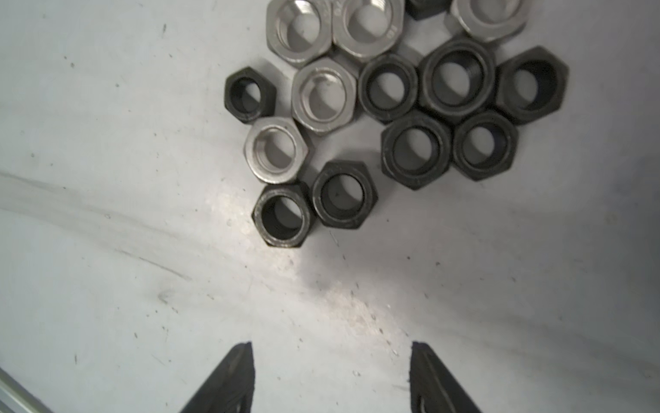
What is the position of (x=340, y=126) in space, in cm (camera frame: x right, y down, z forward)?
(0.4, -2.8, 10.7)

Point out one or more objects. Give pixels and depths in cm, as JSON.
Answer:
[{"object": "nuts", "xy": [425, 79], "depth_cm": 9.6}]

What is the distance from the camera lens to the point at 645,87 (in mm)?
94

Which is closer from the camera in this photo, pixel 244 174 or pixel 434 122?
pixel 434 122

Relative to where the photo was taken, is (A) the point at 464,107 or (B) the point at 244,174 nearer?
(A) the point at 464,107

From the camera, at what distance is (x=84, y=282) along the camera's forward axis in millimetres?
151

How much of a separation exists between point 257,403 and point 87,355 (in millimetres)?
96

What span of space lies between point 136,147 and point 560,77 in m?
0.17

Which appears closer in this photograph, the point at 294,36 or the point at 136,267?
the point at 294,36

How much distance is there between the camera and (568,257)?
0.357 feet

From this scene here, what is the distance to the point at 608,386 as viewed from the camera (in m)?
0.12

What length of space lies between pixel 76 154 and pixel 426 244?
163mm

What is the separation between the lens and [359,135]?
0.11 meters

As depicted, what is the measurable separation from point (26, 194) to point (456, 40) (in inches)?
8.08

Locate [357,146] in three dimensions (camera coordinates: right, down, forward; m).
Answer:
(0.011, -0.023, 0.115)

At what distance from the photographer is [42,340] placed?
163mm

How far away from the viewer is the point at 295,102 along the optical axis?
0.350ft

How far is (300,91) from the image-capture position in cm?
10.7
